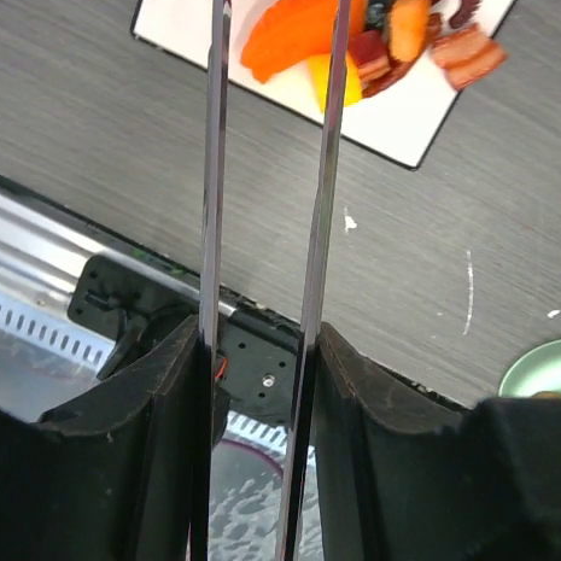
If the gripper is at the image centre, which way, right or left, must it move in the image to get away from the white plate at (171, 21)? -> right
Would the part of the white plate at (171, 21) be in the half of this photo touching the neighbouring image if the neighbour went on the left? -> yes
